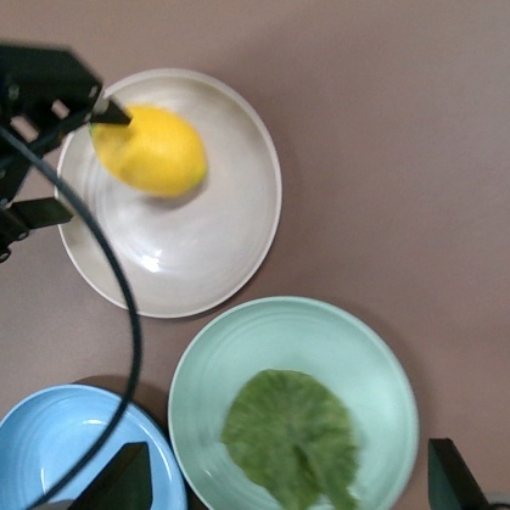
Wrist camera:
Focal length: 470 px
**Suppose a haze effect is added that grows stronger toward the top of the picture; which of the lettuce or the lemon looks hazier?**
the lemon

**Trading the positions of the lemon and the lettuce, which of them, the lemon or the lettuce, moves to the left?**
the lettuce

**Cropping away the upper part of the picture bit by bit, which of the lettuce or the lemon is the last to remain?**
the lettuce

**If I put my fingers on the right side of the lemon, from the camera's view, are they between the lemon and the lettuce?**
yes

